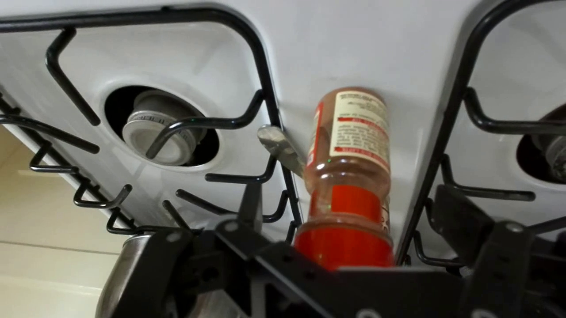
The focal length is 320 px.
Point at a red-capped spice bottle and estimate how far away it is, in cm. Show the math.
Location: (349, 164)
Edge pixels: (304, 179), (390, 176)
Apparent span = sqrt((390 - 304)^2 + (179 - 176)^2) = 86 px
Actual span: about 4.2 cm
Distance = focal length * actual span / apparent span = 320 * 4.2 / 86 = 15.6 cm
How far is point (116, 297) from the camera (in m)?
0.324
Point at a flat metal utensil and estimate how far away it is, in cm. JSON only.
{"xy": [283, 148], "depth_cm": 23.3}
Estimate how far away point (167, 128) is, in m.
0.203
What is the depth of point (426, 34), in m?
0.155
